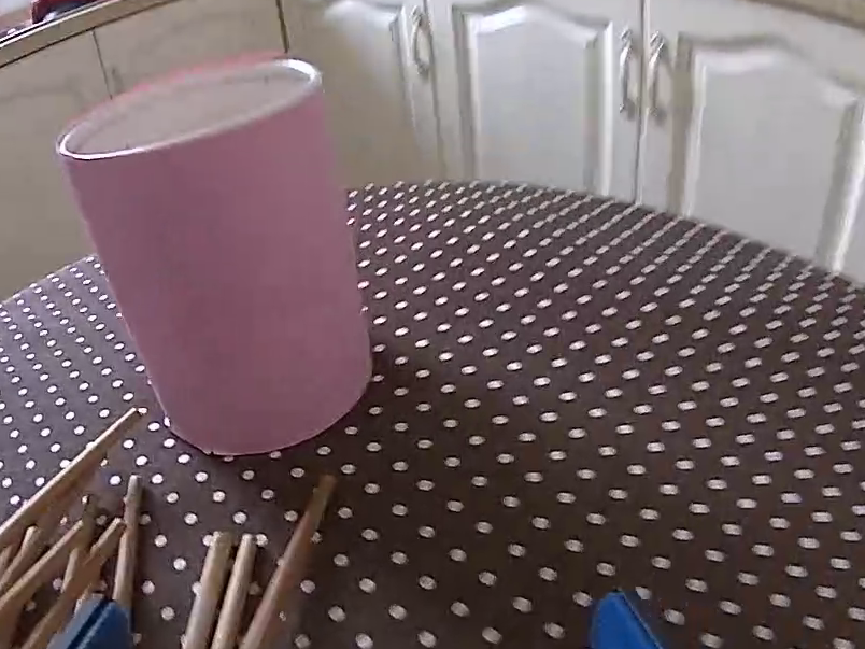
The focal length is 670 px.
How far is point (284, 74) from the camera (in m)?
0.188
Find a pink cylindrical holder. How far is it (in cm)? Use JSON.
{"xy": [204, 180], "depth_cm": 15.2}
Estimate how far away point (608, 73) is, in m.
0.835
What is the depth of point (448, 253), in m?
0.286
